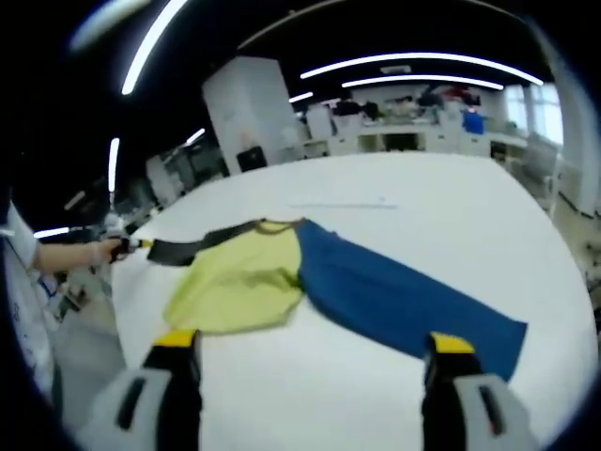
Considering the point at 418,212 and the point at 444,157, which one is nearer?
the point at 418,212

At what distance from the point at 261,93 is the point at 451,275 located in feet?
10.772

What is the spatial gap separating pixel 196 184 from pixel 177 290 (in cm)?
574.7

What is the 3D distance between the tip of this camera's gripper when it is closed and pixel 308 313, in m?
0.120

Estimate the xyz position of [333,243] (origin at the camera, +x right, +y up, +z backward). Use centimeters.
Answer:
(4.4, -0.2, -34.6)

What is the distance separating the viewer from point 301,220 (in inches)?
17.51

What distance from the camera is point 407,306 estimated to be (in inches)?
8.05

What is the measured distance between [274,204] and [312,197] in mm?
124

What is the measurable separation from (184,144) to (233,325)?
236.42 inches

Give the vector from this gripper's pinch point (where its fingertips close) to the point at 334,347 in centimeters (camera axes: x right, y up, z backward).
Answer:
(1.7, -5.9, -6.5)

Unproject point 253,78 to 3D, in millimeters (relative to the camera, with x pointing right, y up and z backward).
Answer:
(-850, 2494, -2128)

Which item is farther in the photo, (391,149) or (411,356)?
(391,149)

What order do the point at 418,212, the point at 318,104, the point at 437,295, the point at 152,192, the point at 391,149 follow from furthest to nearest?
the point at 152,192 > the point at 391,149 > the point at 318,104 > the point at 418,212 > the point at 437,295

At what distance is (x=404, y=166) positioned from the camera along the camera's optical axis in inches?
24.87

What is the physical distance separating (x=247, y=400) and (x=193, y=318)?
0.562 ft

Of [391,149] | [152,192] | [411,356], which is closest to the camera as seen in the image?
[411,356]

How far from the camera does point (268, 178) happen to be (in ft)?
3.269

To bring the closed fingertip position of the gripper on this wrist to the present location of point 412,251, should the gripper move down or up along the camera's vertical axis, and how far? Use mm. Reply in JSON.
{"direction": "up", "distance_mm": 42}

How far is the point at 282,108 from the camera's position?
2740 millimetres

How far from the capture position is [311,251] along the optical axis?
1.126ft

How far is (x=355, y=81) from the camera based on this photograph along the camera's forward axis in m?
4.242

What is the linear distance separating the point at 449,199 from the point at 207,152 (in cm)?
535.1

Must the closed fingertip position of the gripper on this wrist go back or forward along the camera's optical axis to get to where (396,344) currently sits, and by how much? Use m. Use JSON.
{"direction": "forward", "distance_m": 0.044}

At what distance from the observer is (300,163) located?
110.9 cm

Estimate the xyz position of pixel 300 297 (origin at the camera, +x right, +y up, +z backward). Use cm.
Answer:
(-1.1, -7.6, -26.6)

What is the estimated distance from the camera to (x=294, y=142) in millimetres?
2481

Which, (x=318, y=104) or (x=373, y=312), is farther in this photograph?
(x=318, y=104)
